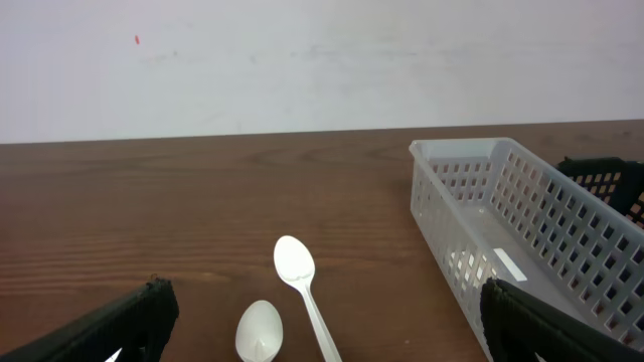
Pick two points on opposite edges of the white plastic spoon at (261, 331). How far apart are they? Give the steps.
Real size ≈ 3.7 cm
Endpoints: (236, 331), (282, 331)
Size in pixels = 282 - 236 = 46 px
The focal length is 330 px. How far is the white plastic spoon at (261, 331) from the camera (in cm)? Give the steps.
Depth = focal length · real size / size in pixels = 330 · 3.7 / 46 = 26.5 cm
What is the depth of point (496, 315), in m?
0.087
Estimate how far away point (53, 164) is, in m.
0.504
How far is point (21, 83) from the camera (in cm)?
50.9
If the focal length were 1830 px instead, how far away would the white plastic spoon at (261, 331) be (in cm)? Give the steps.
Depth = focal length · real size / size in pixels = 1830 · 3.7 / 46 = 147.2 cm
